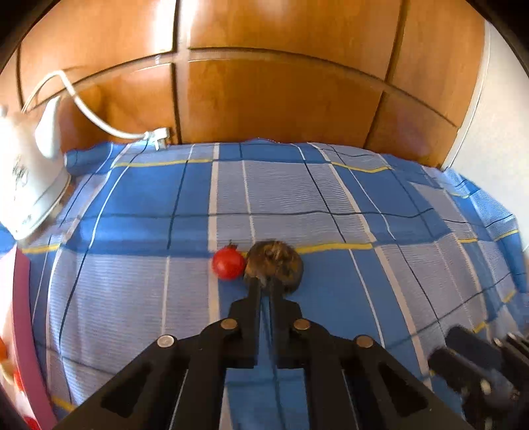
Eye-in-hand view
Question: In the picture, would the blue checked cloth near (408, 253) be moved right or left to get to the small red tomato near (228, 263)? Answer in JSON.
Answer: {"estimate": "left"}

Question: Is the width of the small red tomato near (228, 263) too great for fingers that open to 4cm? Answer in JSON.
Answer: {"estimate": false}

